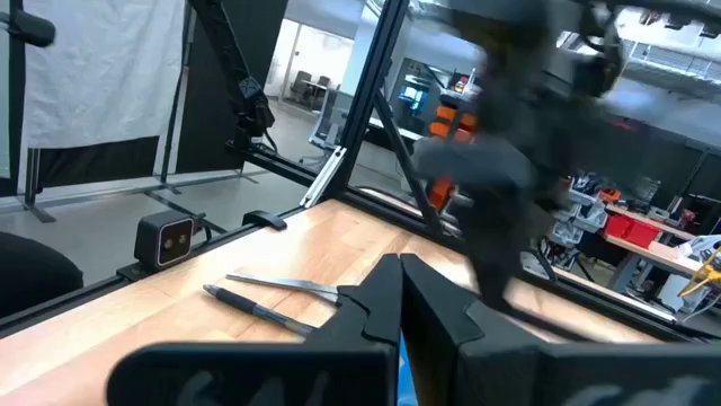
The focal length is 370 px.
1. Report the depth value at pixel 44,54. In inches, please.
Roughly 63.4 inches from the viewpoint.
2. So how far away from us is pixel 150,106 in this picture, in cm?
215.2 centimeters or so.
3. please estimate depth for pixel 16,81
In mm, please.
Depth: 1571 millimeters.
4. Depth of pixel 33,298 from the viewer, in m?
Estimated at 0.311 meters.
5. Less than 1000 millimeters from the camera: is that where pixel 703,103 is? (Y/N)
N
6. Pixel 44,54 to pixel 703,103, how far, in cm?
~501.3 centimeters
